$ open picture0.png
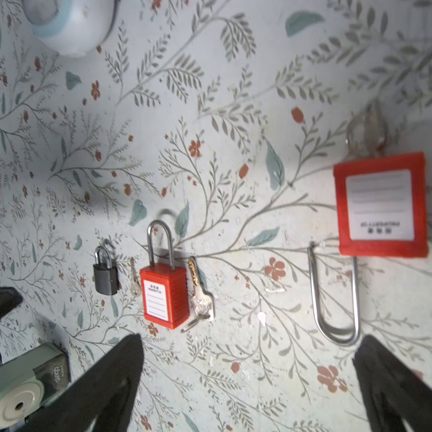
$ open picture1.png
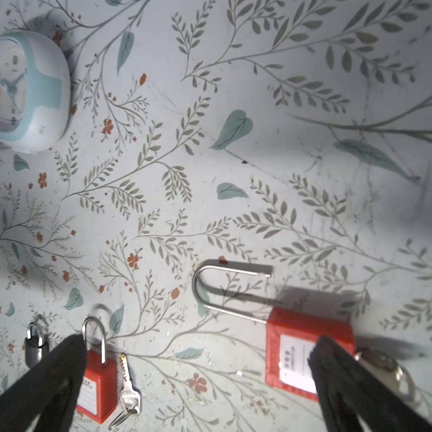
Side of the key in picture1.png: right.
